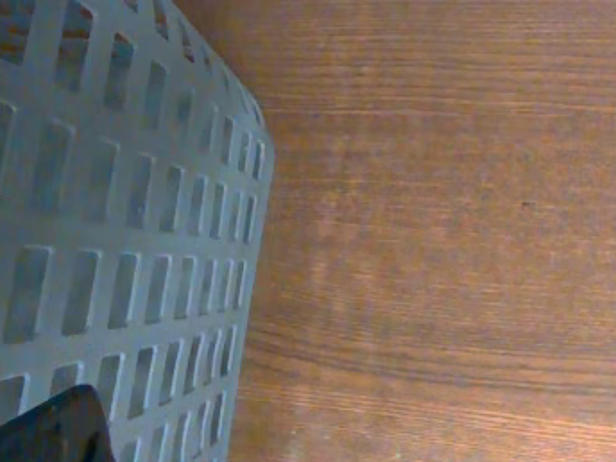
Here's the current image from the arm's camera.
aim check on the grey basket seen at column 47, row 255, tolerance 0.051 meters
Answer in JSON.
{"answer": false}
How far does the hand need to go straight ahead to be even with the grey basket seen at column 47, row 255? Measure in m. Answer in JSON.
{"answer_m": 0.076}
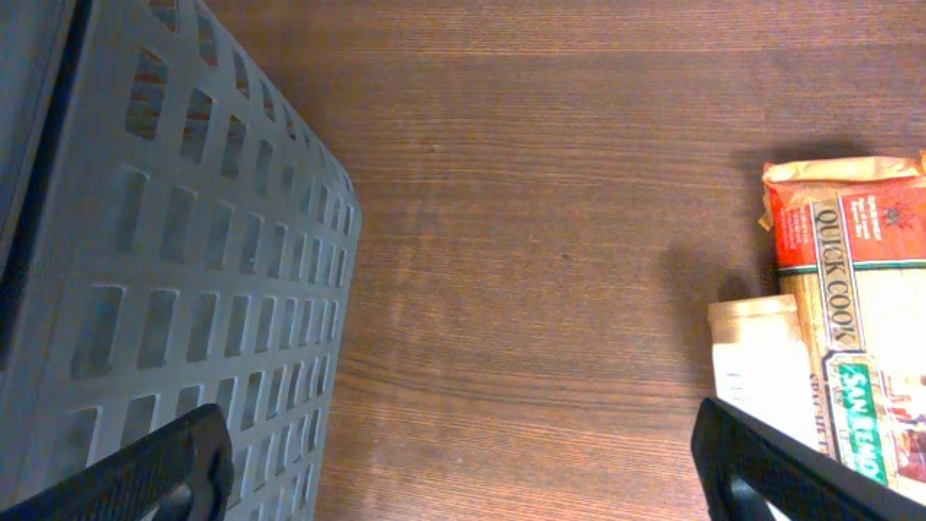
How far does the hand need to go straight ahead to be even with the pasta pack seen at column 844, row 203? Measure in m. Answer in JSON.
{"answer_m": 0.204}
